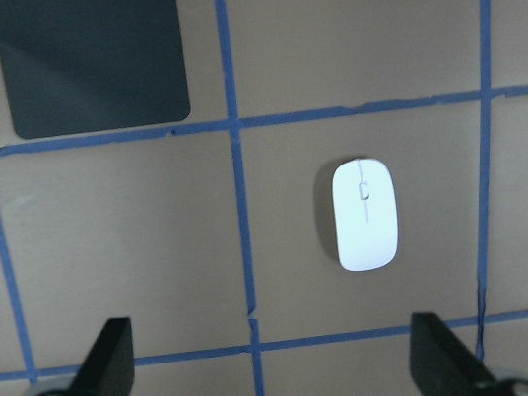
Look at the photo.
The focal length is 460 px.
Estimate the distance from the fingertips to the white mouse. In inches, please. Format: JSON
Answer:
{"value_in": 11.3}
